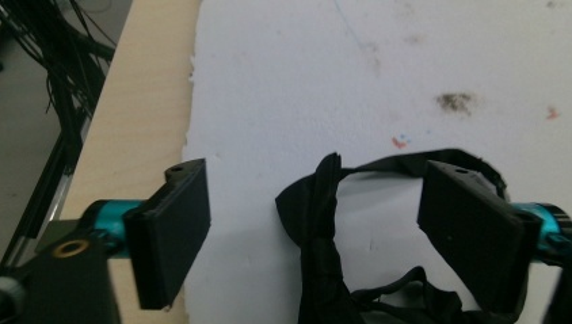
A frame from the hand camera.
- Kindly provide the distance between the surface at [366, 235] and the surface at [397, 111]. Measure in mm.
- Approx. 90mm.
- what is distance of the surface at [397, 111] to the camera
Measure in mm.
- Approx. 199mm.
- Determine the distance from the surface at [278, 255] to the surface at [452, 95]. Measure in mm.
- Approx. 160mm.
